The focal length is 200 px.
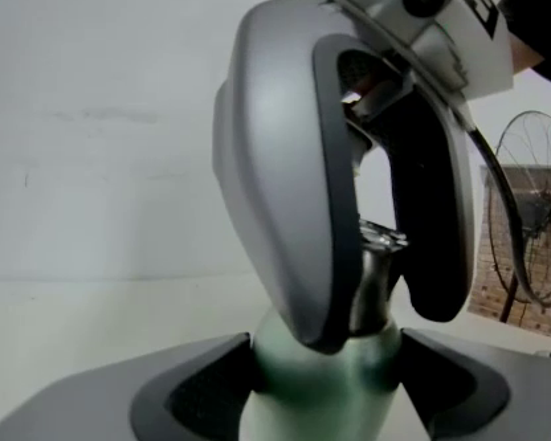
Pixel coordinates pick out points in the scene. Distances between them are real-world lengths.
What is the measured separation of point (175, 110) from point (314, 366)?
44.6cm

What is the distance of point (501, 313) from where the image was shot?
658mm

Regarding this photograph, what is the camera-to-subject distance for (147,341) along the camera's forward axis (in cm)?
19.4

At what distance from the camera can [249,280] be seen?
0.41 m

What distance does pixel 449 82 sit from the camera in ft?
0.27

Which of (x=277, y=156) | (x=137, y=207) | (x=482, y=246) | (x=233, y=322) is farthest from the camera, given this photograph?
(x=482, y=246)

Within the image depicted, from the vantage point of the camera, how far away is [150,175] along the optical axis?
0.35 m

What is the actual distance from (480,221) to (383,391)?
5.251 ft

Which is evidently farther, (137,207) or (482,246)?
(482,246)

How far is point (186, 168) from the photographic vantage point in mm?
377

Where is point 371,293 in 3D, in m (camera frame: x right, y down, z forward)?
(0.030, 0.023, 0.055)

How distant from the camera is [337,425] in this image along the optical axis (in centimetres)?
5.2

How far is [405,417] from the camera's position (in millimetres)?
94

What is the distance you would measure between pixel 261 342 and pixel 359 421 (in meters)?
0.05

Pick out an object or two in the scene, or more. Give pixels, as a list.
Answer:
- green cup (319,431)

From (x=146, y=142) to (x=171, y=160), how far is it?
58mm

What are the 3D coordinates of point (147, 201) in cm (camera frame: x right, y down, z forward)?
(-23.5, -3.6, 35.3)

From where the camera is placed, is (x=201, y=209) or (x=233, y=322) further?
(x=201, y=209)
